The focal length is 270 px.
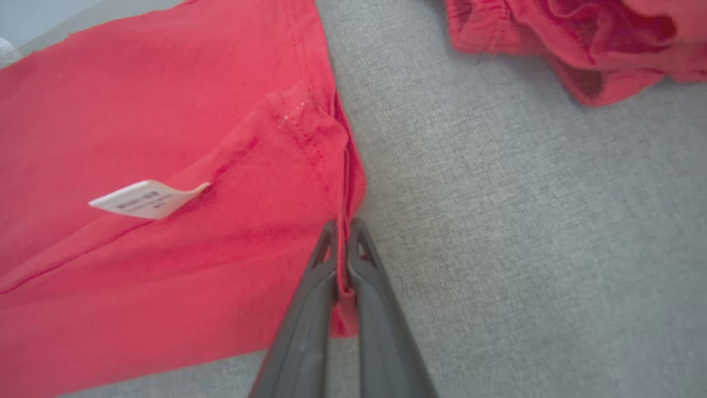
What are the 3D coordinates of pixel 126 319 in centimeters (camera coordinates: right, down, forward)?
(-11.7, 5.2, 13.7)

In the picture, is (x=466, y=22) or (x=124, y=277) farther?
(x=124, y=277)

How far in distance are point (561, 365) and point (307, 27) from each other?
21.1 cm

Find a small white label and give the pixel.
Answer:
[146, 199]

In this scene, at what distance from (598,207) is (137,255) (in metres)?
0.222

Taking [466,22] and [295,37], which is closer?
[466,22]

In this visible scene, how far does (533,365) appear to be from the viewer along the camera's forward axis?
0.109 m

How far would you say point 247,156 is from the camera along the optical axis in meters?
0.141

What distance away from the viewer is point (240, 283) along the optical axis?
0.133 metres

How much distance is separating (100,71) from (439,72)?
0.215m

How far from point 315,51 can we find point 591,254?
16.9 cm

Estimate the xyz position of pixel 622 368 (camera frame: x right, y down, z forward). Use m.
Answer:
(0.110, 0.061, 0.105)

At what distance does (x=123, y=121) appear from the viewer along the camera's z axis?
162 millimetres

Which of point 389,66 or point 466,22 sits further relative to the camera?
point 389,66

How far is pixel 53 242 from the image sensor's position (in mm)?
148

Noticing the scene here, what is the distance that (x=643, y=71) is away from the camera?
104mm

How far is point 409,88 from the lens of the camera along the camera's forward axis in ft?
0.461

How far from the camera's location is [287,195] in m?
0.134
